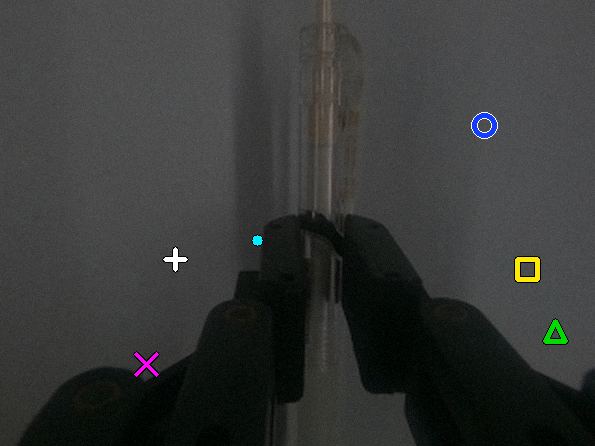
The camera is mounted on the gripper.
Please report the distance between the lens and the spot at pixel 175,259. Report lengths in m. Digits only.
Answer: 0.122
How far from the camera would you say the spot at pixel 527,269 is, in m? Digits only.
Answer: 0.160
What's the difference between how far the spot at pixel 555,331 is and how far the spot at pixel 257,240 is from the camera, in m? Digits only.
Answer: 0.040
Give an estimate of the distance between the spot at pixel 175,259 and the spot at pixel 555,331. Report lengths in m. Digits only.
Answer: 0.153
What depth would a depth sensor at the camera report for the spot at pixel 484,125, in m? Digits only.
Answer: 0.146
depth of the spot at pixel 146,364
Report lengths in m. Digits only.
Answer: 0.124
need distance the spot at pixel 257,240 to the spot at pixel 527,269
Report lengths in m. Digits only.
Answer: 0.107
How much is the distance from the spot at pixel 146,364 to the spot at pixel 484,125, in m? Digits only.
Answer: 0.140
